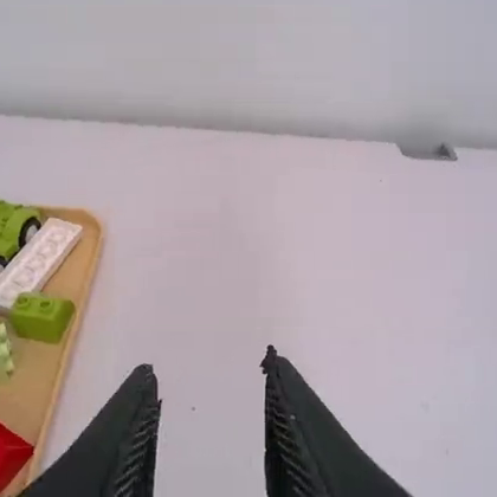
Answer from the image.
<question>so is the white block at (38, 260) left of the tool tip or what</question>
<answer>Yes.</answer>
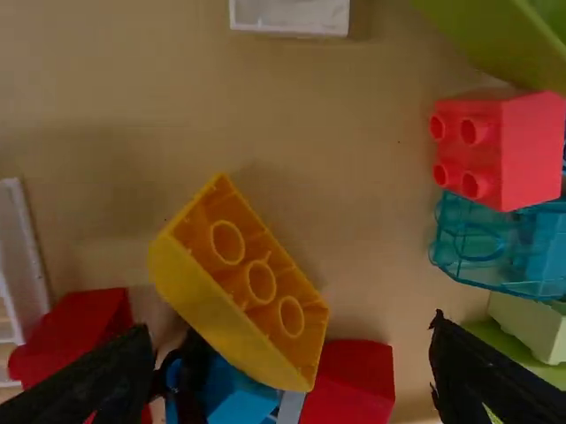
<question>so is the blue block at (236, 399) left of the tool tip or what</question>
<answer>Yes.</answer>
